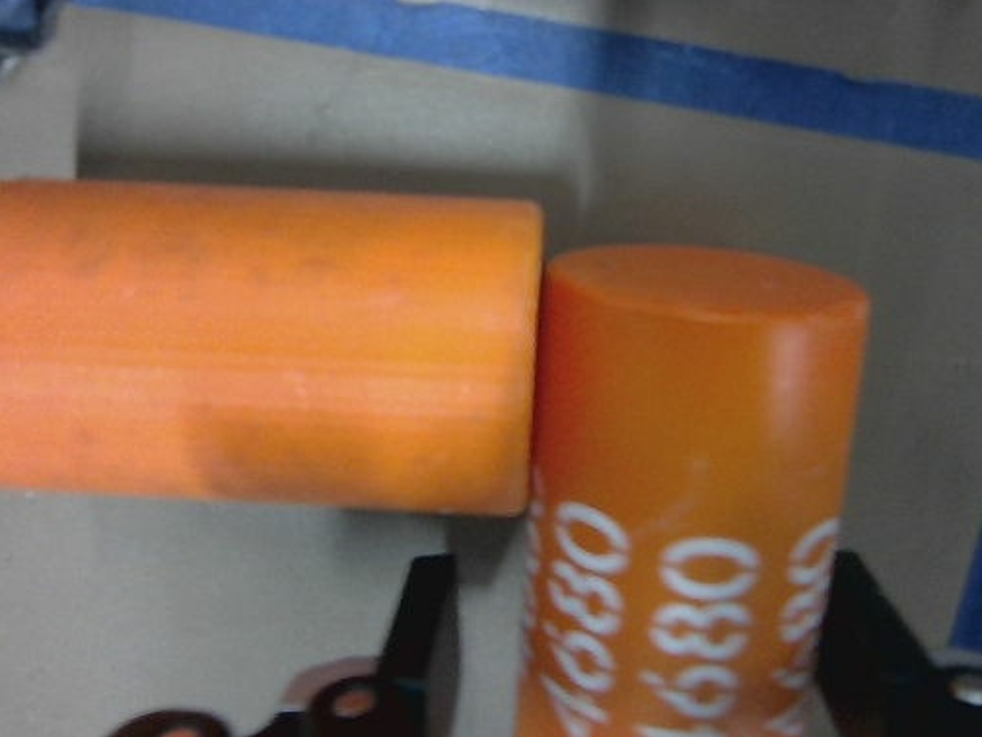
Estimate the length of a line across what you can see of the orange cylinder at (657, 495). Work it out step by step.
Actual span ≈ 4.1 cm
Endpoints: (534, 488), (839, 507)
Span in the image = √((839 − 534)² + (507 − 488)²) = 306 px
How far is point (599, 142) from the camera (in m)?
0.152
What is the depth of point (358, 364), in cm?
11.6
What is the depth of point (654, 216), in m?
0.155
